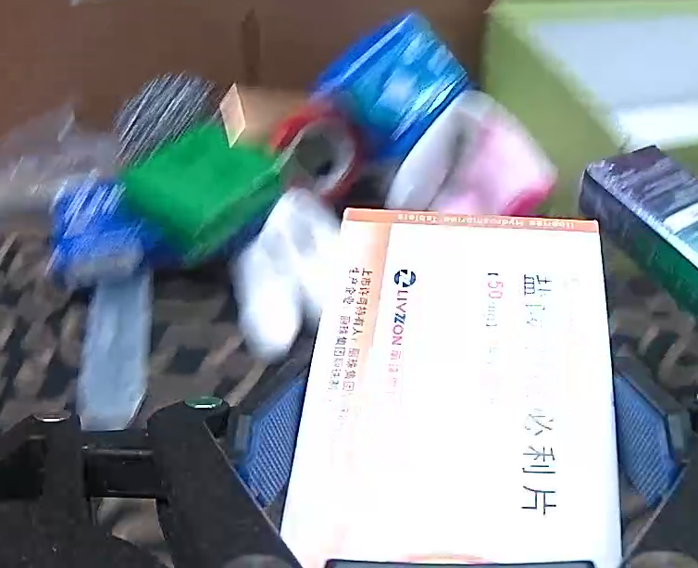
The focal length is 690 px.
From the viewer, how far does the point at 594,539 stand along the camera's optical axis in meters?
0.111

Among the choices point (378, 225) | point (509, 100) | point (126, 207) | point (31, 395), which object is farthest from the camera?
point (509, 100)

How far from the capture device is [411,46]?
0.319 m

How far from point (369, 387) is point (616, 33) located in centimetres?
35.9

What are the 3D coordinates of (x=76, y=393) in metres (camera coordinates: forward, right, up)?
(0.283, -0.120, -0.049)

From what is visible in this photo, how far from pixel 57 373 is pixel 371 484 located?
0.214 m

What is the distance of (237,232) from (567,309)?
200mm

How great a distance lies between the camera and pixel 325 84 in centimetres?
33.7

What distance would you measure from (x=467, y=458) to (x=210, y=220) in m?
0.198

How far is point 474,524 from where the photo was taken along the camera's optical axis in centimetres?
11.8

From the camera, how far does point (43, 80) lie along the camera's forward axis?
0.359 meters

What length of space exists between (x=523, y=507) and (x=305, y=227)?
22.1 centimetres

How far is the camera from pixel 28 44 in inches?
13.47

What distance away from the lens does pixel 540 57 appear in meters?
0.334

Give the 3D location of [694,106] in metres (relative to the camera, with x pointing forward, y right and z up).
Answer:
(0.448, 0.252, 0.128)

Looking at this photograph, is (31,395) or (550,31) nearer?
(31,395)

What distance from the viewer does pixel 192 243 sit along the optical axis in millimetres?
298

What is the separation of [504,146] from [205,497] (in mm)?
253

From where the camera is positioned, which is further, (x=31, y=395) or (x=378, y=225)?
(x=31, y=395)

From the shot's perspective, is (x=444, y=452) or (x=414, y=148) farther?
(x=414, y=148)

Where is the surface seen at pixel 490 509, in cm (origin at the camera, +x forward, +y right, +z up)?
(11.9, 2.4, -4.1)

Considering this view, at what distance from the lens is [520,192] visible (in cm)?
29.2

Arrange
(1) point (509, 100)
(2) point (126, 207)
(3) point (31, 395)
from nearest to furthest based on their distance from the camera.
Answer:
(3) point (31, 395) → (2) point (126, 207) → (1) point (509, 100)
